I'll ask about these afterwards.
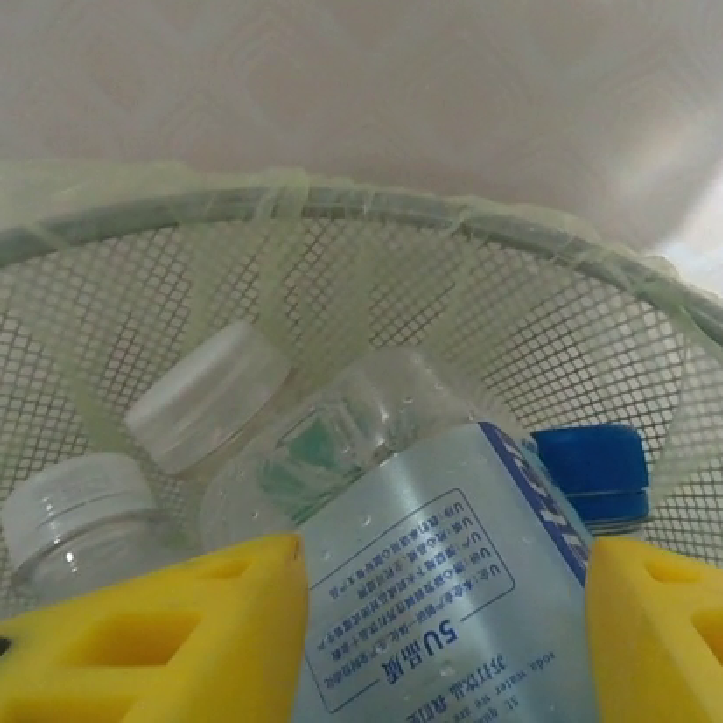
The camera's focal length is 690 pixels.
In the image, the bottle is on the left.
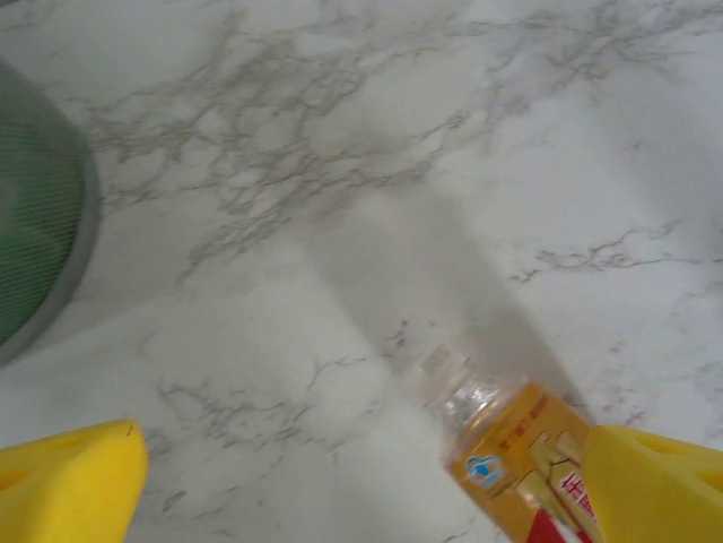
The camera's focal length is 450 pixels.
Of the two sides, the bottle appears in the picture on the right.
